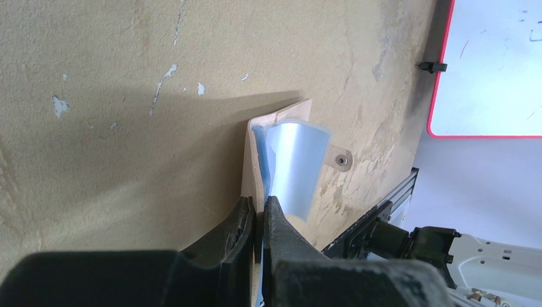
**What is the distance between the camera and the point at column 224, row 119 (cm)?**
Approximately 18.6 cm.

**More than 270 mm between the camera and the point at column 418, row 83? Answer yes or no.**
yes

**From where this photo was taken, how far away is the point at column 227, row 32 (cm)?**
Estimated at 16.8 cm.

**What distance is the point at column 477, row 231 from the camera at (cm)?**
Depth: 65.2 cm.

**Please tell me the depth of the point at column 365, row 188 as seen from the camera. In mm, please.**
457 mm or so.

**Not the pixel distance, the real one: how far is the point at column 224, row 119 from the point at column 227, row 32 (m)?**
approx 0.055 m

